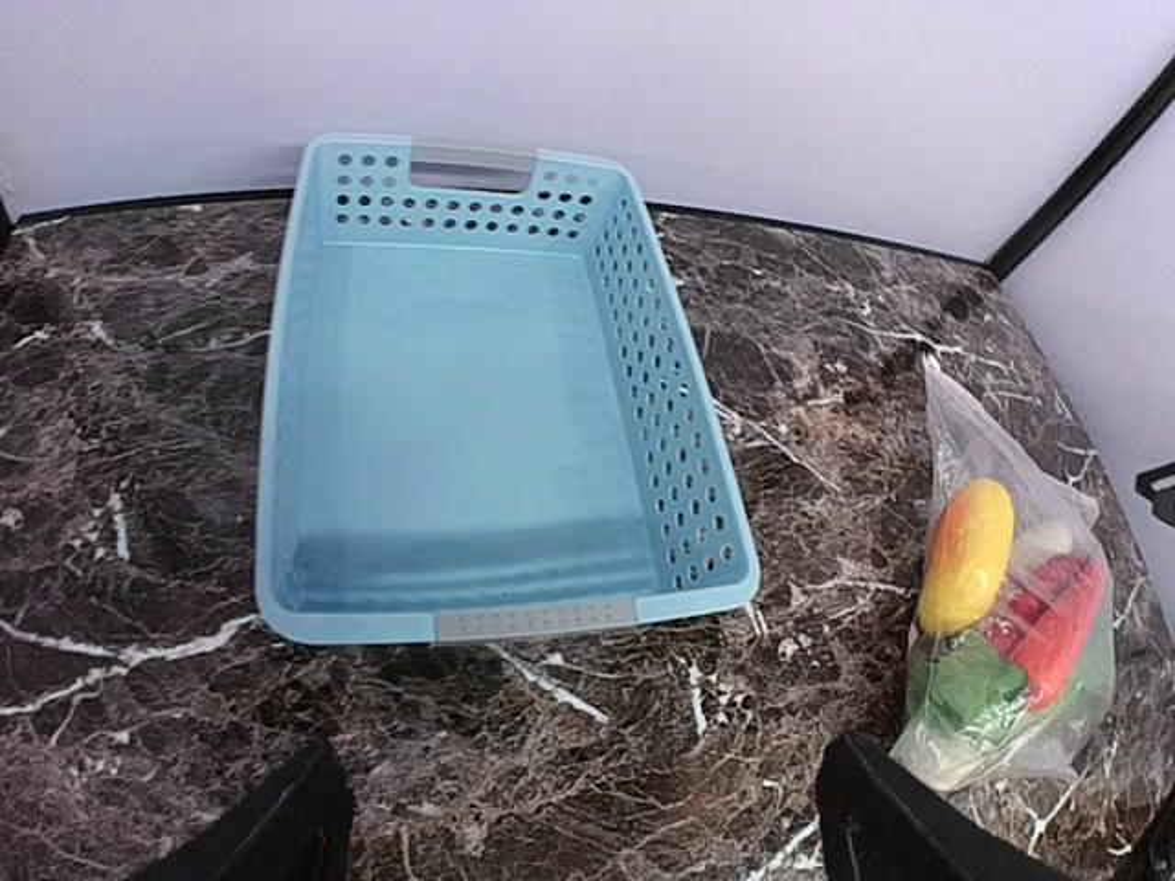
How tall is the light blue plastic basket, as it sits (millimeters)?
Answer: 84 millimetres.
